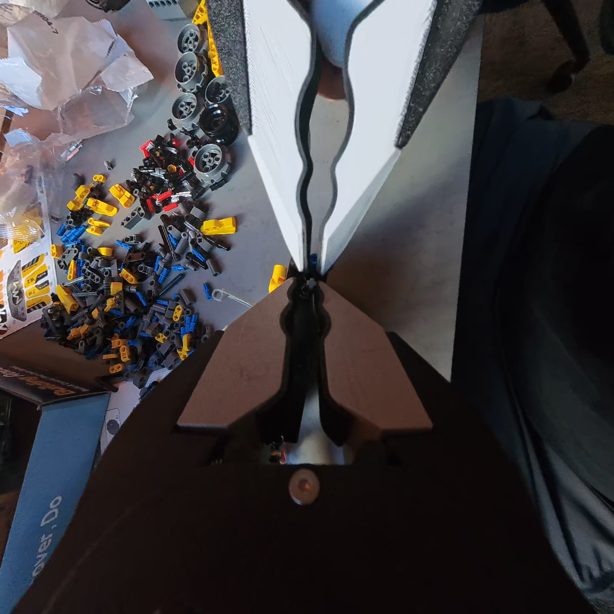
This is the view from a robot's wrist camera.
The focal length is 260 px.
1. Between the point at (357,204) and the point at (515,133), which is further from where the shot was taken?
1) the point at (357,204) 2) the point at (515,133)
2
2. Between the point at (411,31) and the point at (487,44), which is further from where the shot was taken?
1) the point at (411,31) 2) the point at (487,44)
2
3. Between the point at (358,316) and the point at (77,469), which is further from where the shot was taken?
1) the point at (77,469) 2) the point at (358,316)
1
4. How far into the scene is the point at (293,27), counting from the camera?
1) 173 millimeters 2) 89 millimeters
2
5. what's the real distance the point at (293,27) to the point at (357,204)
1) 62 millimeters 2) 111 millimeters 3) 35 millimeters
1
